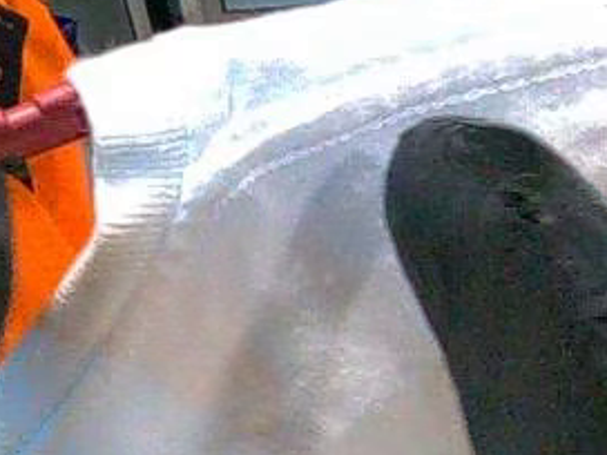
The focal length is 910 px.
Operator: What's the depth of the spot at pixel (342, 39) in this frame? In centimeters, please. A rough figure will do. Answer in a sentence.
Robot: The distance between the camera and the spot at pixel (342, 39) comes out to 11 cm.
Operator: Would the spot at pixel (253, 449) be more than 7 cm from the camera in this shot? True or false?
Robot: True
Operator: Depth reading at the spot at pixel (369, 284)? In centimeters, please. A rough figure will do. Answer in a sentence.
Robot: The spot at pixel (369, 284) appears at a camera distance of 12 cm.
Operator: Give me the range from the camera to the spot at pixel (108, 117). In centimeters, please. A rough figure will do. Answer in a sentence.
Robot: Seen from the camera, the spot at pixel (108, 117) lies at a depth of 11 cm.
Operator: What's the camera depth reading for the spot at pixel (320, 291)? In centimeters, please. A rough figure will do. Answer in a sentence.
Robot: The camera sees the spot at pixel (320, 291) at a depth of 12 cm.
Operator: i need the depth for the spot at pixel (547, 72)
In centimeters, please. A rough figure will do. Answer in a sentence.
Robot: The distance from the camera to the spot at pixel (547, 72) is 12 cm.
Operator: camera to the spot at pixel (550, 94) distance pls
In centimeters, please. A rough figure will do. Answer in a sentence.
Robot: The depth of the spot at pixel (550, 94) is 12 cm.
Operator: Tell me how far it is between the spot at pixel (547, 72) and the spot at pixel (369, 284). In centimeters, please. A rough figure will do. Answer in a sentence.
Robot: distance from the spot at pixel (547, 72) to the spot at pixel (369, 284) is roughly 3 cm
